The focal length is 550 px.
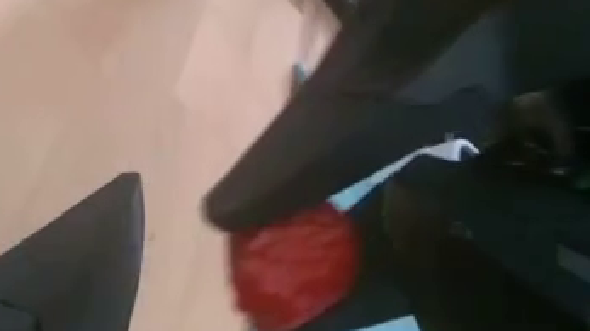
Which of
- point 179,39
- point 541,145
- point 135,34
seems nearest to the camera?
point 541,145

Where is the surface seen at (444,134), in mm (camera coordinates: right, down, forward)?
(26, -6, 105)

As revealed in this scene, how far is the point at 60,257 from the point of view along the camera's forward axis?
6.7 cm

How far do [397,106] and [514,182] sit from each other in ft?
0.154

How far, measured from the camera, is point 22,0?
0.754 ft

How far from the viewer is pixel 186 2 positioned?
13.17 inches

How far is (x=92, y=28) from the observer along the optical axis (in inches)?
10.31

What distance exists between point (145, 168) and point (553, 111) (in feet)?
0.618

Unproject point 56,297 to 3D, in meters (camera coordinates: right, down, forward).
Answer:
(-0.028, 0.016, 0.063)

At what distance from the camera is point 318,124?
10.1 centimetres

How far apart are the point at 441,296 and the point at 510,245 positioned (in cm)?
1.2

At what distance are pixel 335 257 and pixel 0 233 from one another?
6.13 inches

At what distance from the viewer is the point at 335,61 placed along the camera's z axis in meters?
0.114

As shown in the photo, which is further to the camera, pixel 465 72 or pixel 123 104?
pixel 123 104

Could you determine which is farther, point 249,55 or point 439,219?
point 249,55

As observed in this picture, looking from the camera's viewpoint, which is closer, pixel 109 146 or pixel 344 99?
pixel 344 99

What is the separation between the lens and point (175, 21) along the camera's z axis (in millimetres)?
320

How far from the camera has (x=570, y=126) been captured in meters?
0.140

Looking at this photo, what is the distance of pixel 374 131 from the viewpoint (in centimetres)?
9.9

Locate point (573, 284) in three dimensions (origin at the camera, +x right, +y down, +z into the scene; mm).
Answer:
(30, 13, 69)

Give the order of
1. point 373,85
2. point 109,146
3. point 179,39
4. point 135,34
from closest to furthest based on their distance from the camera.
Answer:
1. point 373,85
2. point 109,146
3. point 135,34
4. point 179,39

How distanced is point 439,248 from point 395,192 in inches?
0.65

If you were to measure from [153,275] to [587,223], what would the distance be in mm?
188
